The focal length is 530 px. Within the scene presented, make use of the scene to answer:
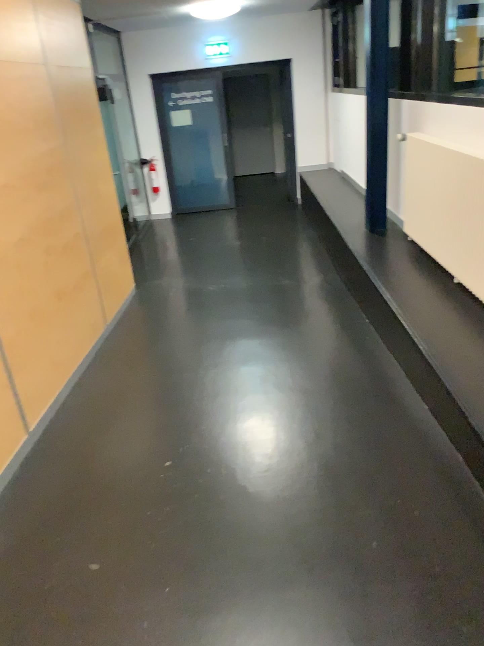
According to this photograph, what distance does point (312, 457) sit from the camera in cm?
241

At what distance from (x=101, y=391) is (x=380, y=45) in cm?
341

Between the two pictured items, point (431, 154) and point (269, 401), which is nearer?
point (269, 401)

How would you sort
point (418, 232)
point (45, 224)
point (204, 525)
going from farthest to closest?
point (418, 232)
point (45, 224)
point (204, 525)

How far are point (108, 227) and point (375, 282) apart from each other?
2.35 meters

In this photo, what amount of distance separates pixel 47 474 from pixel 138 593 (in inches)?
35.9

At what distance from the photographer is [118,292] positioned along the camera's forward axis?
4840mm

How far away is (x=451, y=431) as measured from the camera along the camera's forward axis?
240cm

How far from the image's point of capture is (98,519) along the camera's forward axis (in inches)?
84.6

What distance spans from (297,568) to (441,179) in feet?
8.08

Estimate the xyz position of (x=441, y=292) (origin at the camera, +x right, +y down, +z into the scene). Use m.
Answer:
(1.23, -0.14, 3.27)

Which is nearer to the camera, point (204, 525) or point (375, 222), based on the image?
point (204, 525)

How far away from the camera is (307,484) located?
7.31 ft

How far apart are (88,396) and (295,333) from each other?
1.51 metres

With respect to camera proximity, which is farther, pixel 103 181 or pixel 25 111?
pixel 103 181

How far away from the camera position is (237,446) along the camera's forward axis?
256 cm

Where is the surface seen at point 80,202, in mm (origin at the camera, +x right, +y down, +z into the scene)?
(-1197, -852, 3988)

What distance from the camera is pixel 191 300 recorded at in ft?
15.8

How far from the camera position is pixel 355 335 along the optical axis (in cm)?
371

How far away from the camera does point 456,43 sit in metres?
4.14

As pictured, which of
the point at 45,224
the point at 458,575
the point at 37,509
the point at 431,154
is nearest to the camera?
the point at 458,575

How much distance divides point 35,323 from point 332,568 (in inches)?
77.4

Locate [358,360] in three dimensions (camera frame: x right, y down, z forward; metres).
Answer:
(0.73, 0.28, 3.32)
